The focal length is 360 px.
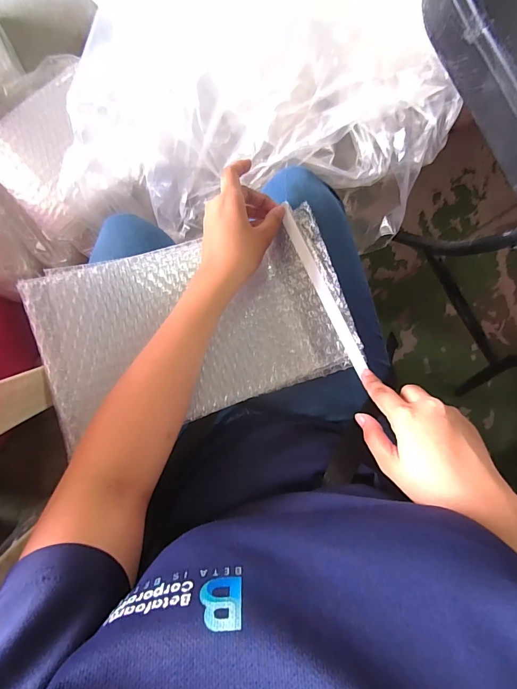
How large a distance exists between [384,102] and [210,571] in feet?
2.10

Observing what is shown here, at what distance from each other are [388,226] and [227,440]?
0.53 meters

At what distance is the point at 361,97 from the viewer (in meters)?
0.55

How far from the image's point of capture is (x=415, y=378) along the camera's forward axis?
0.97 meters

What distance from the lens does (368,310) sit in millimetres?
444

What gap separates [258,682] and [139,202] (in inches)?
27.04

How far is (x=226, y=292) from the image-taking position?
1.148 feet

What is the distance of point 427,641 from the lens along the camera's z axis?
0.527ft

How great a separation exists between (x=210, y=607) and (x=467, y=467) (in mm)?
200

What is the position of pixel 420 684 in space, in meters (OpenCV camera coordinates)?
(0.066, 0.139, 0.149)

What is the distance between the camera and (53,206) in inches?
25.19

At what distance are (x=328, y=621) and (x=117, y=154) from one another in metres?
0.66

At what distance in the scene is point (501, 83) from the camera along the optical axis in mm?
210

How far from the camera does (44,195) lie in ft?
2.09

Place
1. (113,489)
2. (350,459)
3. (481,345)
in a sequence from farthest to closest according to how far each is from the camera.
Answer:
(481,345) → (350,459) → (113,489)

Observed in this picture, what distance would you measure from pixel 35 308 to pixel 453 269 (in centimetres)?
96.1

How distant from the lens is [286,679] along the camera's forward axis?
14.7 centimetres

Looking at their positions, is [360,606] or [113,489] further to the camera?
[113,489]

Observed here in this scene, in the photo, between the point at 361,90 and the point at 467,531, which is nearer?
the point at 467,531

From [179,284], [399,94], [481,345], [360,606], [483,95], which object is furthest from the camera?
[481,345]

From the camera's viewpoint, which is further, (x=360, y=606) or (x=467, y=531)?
(x=467, y=531)

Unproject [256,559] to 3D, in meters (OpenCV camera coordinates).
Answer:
(-0.001, 0.113, 0.192)

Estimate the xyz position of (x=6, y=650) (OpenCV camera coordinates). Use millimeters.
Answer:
(-119, 145, 172)
